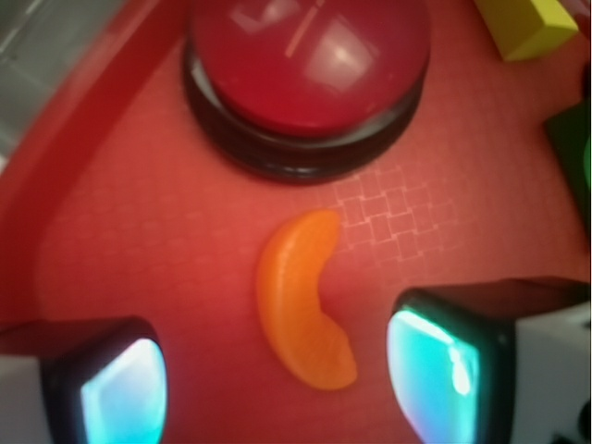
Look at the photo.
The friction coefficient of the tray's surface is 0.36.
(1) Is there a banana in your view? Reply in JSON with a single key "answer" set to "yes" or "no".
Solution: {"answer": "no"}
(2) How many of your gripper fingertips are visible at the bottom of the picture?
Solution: Two of my gripper fingertips are visible.
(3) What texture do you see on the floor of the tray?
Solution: It has a woven, basket-weave style texture.
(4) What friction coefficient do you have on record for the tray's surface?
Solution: The friction coefficient of the tray's surface is 0.36.
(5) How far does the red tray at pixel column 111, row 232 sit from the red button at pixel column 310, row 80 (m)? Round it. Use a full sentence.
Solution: The real-world distance between the red button at pixel column 310, row 80 and the red tray at pixel column 111, row 232 is approximately 0.09 meters.
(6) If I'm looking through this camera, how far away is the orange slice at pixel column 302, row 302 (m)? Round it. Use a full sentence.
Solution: The scene depth at the orange slice at pixel column 302, row 302 is 0.10 meters.
